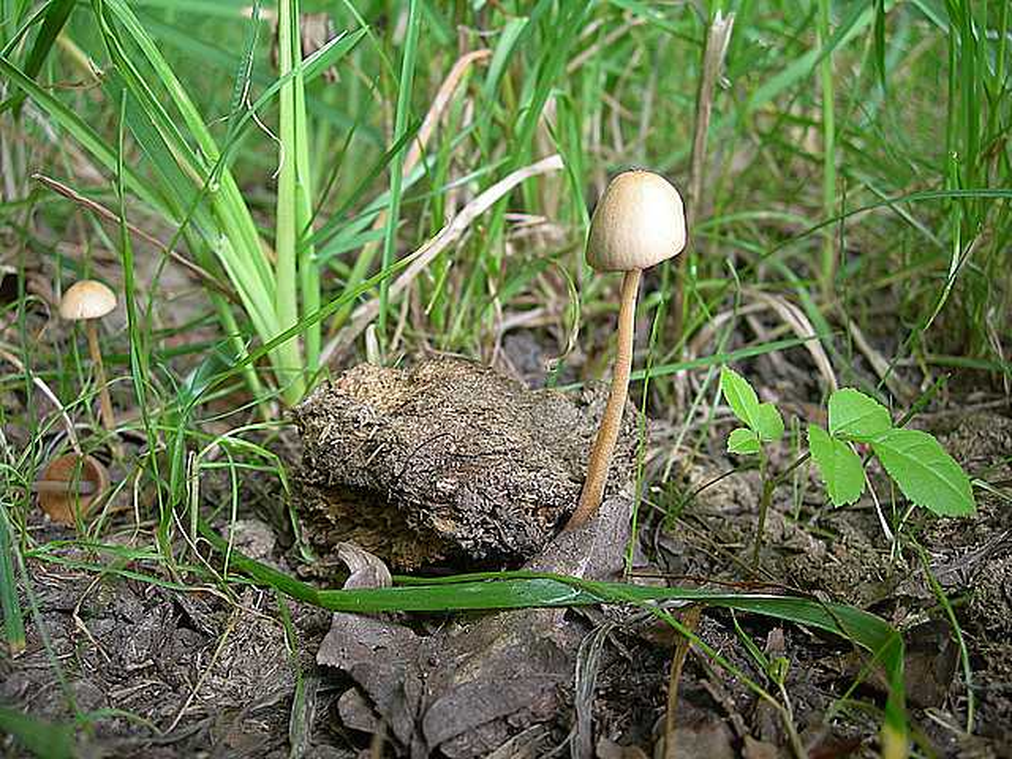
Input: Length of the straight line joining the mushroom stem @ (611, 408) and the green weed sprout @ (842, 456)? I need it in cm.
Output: 6.2 centimeters
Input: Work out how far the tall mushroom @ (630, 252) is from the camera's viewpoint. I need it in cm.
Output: 34.6 centimeters
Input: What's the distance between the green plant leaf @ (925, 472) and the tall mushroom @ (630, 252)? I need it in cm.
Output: 9.2 centimeters
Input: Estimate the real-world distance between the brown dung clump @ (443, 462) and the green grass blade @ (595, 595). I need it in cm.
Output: 5.9 centimeters
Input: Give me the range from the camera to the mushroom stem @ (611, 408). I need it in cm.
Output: 37.4 centimeters
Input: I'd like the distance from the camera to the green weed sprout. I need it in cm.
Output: 35.3 centimeters
